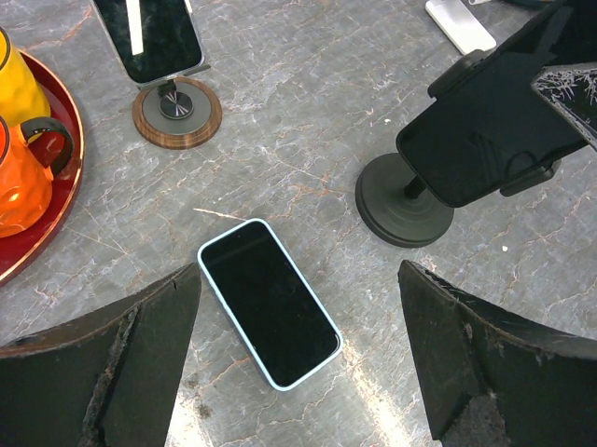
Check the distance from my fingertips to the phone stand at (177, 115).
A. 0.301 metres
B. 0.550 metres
A
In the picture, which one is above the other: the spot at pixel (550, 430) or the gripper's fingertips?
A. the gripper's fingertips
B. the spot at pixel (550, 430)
A
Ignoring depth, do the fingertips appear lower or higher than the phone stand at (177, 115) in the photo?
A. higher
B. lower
B
